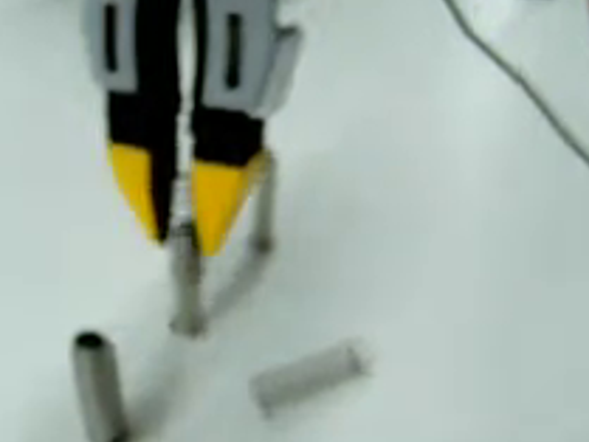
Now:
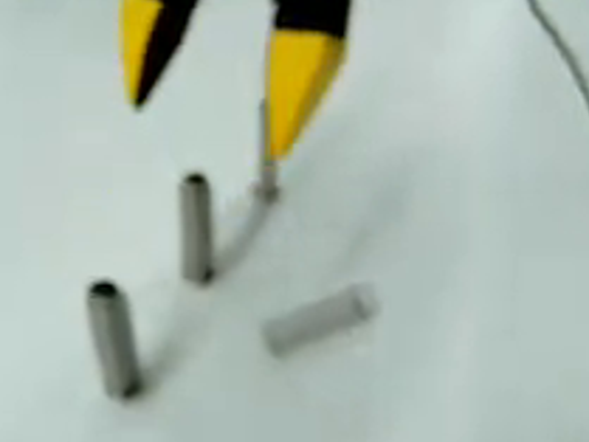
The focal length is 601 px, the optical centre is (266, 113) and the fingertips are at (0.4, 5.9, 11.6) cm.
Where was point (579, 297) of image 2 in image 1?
[577, 348]
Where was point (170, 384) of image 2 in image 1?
[158, 436]
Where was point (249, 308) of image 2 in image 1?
[239, 361]
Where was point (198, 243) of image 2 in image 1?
[187, 295]
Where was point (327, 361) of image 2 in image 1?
[318, 416]
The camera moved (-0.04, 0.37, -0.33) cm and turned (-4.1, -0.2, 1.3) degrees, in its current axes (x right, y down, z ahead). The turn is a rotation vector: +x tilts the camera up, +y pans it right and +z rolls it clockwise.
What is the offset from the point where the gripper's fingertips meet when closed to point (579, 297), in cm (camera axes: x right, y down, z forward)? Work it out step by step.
In image 1: (577, 348)
Lens distortion: too large to triangulate
Depth by eye ≈ 26.8 cm
Right of the camera ≈ 16.0 cm
Down from the camera ≈ 9.4 cm
From the fingertips = (right, down, depth) - fingertips = (16.0, 9.4, 26.8) - (0.4, 5.9, 11.6) = (15.6, 3.5, 15.2) cm
Would the fingertips close on that exact spot? no
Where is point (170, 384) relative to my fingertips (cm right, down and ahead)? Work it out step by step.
In image 1: (158, 436)
Lens distortion: too large to triangulate
Depth by eye ≈ 22.5 cm
Right of the camera ≈ -3.9 cm
Down from the camera ≈ 11.1 cm
From the fingertips = (right, down, depth) - fingertips = (-3.9, 11.1, 22.5) - (0.4, 5.9, 11.6) = (-4.3, 5.2, 10.9) cm
Would the fingertips close on that exact spot? no
